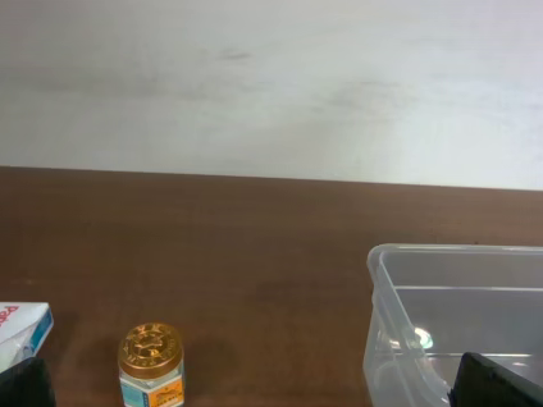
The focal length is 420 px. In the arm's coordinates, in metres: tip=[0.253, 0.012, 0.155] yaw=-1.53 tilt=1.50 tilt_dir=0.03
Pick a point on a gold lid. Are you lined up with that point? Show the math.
Gold lid: at (149, 359)
Where the gripper would land, going straight down: below the picture
Error right in the picture: about -0.060 m
Error up in the picture: about 0.116 m
Picture right, in the arm's axes = (cos(yaw), sin(yaw)) = (cos(-1.53), sin(-1.53)) = (0.041, -0.999)
Picture up, in the arm's axes = (-sin(yaw), cos(yaw)) = (0.999, 0.041)
Move = error right * picture right + error up * picture up = -0.060 * (0.041, -0.999) + 0.116 * (0.999, 0.041) = (0.113, 0.065) m
Target = tip + move = (0.253, 0.012) + (0.113, 0.065) = (0.366, 0.077) m
Distance to move = sqrt(0.113^2 + 0.065^2) = 0.130 m
Lined up (within 0.02 m)? 0.130 >= 0.02, so no
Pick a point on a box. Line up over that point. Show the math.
Box: at (1, 339)
Where the gripper would land, going straight down: below the picture
Error right in the picture: about -0.168 m
Error up in the picture: about 0.143 m
Picture right, in the arm's axes = (cos(yaw), sin(yaw)) = (cos(-1.53), sin(-1.53)) = (0.041, -0.999)
Picture up, in the arm's axes = (-sin(yaw), cos(yaw)) = (0.999, 0.041)
Move = error right * picture right + error up * picture up = -0.168 * (0.041, -0.999) + 0.143 * (0.999, 0.041) = (0.136, 0.174) m
Target = tip + move = (0.253, 0.012) + (0.136, 0.174) = (0.389, 0.186) m
Distance to move = sqrt(0.136^2 + 0.174^2) = 0.221 m
Lined up before the move (within 0.02 m)? 0.221 >= 0.02, so no
